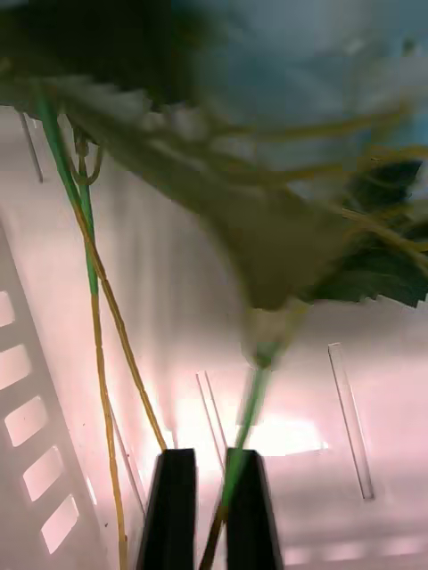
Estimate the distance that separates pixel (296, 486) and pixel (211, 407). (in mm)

Roughly 56 millimetres

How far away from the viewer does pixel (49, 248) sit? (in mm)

Roughly 171 millimetres

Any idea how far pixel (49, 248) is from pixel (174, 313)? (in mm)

Roughly 70 millimetres

